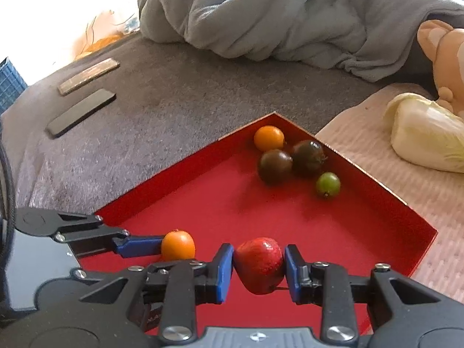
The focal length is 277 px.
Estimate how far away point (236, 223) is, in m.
0.275
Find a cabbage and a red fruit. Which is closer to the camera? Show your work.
Cabbage: pixel (441, 138), depth ≈ 27.9 cm
Red fruit: pixel (260, 264), depth ≈ 12.8 cm
Comparison: 12.8 < 27.9
Closer: red fruit
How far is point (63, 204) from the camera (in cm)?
30.1
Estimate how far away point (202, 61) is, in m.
0.533
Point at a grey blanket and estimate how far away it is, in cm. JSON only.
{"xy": [278, 7], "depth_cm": 40.1}
